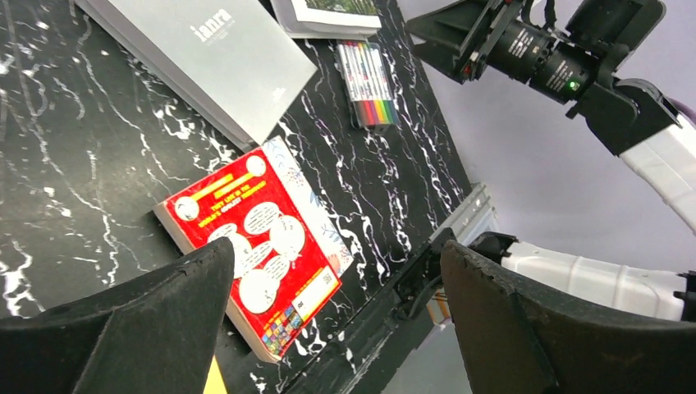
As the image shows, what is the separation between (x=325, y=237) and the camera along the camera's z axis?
46.5 cm

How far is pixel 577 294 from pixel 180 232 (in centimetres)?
47.7

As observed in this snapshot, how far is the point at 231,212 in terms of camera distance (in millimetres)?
365

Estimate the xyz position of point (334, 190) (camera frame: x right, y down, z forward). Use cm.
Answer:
(-1.0, -1.5, 52.1)

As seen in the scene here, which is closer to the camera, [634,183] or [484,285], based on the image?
[484,285]

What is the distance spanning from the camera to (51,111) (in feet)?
1.030

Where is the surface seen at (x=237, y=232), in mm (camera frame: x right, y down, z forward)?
(-107, 33, 365)

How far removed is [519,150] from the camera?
0.723m

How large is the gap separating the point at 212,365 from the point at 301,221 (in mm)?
178

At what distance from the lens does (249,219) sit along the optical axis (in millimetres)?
378

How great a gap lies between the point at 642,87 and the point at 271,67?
0.402m

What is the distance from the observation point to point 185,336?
102 mm

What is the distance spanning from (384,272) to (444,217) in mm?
209

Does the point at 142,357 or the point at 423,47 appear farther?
the point at 423,47

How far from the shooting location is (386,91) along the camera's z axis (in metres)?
0.618

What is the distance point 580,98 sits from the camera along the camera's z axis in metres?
0.372

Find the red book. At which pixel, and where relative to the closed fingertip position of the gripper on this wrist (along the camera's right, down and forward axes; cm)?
[255,247], offset (-8.9, 3.2, 22.7)

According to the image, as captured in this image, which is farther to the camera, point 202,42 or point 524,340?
point 202,42
